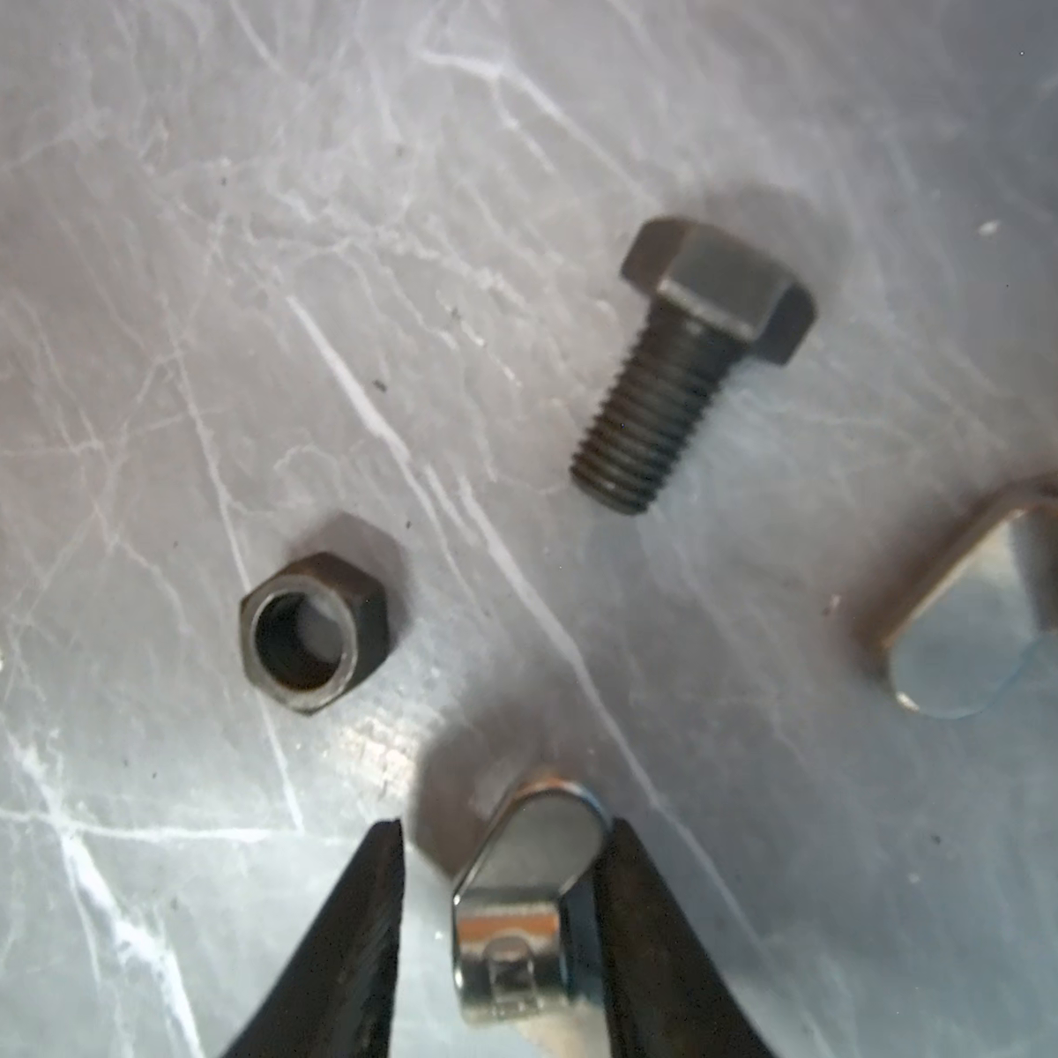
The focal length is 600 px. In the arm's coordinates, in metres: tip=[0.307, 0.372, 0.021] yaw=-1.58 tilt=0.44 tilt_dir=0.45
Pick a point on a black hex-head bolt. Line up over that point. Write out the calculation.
Black hex-head bolt: at (731, 306)
Going straight down, the gripper lands at: (492, 853)
Gap right in the image ≈ 0.031 m
Gap up in the image ≈ 0.074 m
Image right, in the arm's axes = (cos(yaw), sin(yaw)) = (cos(-1.58), sin(-1.58)) = (-0.009, -1.000)
Image up, in the arm's axes = (-sin(yaw), cos(yaw)) = (1.000, -0.009)
Move = gap right · image right + gap up · image up = 0.031 · (-0.009, -1.000) + 0.074 · (1.000, -0.009) = (0.074, -0.032) m
New position = tip + move = (0.307, 0.372) + (0.074, -0.032) = (0.381, 0.340) m
Distance to move = √(0.074² + (-0.032)²) = 0.081 m
Lined up already (within 0.02 m)? 0.081 ≥ 0.02, so no
